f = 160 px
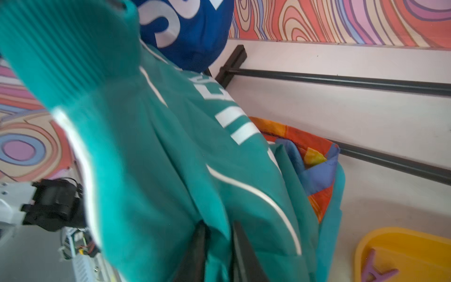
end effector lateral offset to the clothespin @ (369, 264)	20 centimeters right
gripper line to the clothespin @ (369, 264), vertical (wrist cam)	15 centimeters down
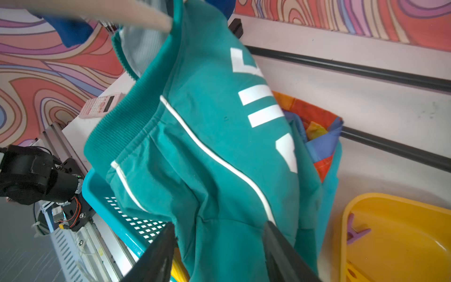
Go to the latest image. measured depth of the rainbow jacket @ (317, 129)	22 centimeters
